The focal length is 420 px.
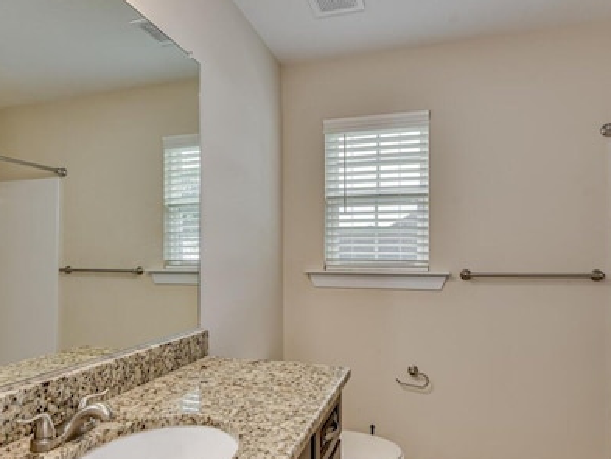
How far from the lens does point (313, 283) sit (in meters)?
2.39

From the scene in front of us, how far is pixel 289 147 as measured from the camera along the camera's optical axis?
2489 millimetres

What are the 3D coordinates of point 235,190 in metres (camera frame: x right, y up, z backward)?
(-0.31, 0.16, -1.85)

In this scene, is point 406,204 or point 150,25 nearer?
point 150,25

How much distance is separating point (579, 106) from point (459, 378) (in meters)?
1.46

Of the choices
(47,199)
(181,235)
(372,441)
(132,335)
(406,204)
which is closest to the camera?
(47,199)

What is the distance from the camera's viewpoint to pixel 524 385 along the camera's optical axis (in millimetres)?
2062

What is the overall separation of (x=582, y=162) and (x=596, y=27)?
2.11ft

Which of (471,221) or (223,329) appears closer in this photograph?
(223,329)

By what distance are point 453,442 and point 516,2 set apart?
213 centimetres

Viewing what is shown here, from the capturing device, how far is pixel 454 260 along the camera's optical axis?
2.20 m

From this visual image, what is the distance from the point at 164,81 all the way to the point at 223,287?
0.80 metres

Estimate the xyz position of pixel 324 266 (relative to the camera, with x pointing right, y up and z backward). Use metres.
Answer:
(0.10, -0.22, -2.38)

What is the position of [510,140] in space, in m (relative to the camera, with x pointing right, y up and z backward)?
(1.03, 0.43, -2.18)

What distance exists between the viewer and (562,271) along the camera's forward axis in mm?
2052

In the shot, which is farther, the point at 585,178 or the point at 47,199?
the point at 585,178

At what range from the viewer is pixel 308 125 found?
2.47 metres

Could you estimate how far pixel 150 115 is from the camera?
4.51 feet

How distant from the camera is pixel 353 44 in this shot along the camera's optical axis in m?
2.31

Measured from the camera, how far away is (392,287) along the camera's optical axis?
2.27m

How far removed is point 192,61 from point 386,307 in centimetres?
152

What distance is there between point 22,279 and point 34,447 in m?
0.38

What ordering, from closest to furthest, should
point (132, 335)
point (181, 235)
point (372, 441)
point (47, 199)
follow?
point (47, 199)
point (132, 335)
point (181, 235)
point (372, 441)
